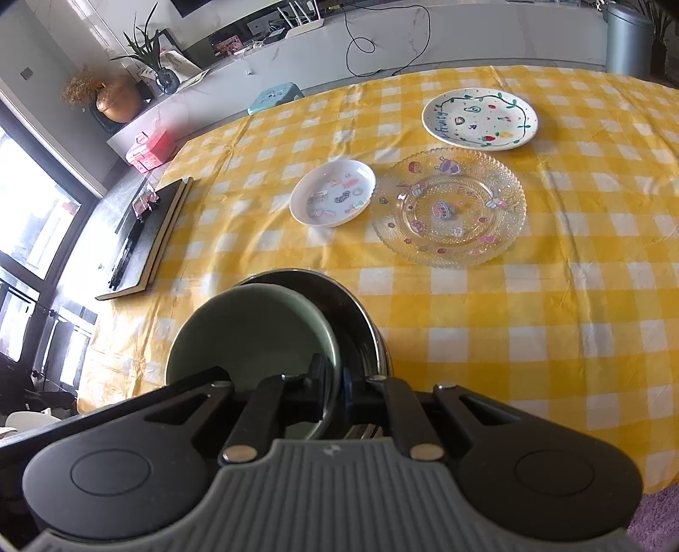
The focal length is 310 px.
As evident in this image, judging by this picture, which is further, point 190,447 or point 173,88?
point 173,88

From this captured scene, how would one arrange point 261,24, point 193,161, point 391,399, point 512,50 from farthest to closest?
point 261,24 → point 512,50 → point 193,161 → point 391,399

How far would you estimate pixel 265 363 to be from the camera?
172 millimetres

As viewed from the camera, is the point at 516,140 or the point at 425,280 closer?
the point at 425,280

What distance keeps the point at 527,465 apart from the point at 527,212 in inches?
11.01

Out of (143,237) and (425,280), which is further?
(143,237)

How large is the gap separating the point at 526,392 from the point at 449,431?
6.70 inches

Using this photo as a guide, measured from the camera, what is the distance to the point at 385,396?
8.8 cm

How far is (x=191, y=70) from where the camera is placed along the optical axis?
1.468 meters

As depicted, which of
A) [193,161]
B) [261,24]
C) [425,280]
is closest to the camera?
[425,280]

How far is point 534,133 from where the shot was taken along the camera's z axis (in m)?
0.282

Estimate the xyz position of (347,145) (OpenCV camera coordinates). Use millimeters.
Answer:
(18, -189, 397)

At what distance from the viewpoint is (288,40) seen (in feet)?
3.925

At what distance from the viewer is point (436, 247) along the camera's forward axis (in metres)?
0.270

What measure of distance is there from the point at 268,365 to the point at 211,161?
47.9 centimetres

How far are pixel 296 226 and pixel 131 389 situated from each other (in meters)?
0.294

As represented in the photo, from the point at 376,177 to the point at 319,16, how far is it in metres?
1.505

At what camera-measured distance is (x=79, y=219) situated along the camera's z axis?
1.895m

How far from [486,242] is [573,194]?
12.4cm

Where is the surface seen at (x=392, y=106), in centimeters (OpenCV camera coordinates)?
(8.6, -26.5, 41.1)

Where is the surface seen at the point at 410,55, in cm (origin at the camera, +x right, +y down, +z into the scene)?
(36.6, -110.3, 120.2)

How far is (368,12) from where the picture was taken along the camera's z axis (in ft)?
3.471

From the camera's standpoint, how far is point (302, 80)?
1397 millimetres
